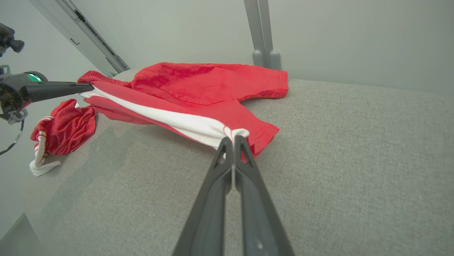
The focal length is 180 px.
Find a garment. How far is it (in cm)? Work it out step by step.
Location: (64, 130)
Endpoints: (42, 118), (72, 151)
Span in pixels = sqrt((72 - 42)^2 + (151 - 118)^2) = 45 px
Real span: about 10.6 cm
Distance from the camera = focal length * real span / span in pixels = 180 * 10.6 / 45 = 42.4 cm
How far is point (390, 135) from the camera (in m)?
0.23
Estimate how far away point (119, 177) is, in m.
0.32
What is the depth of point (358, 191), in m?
0.20
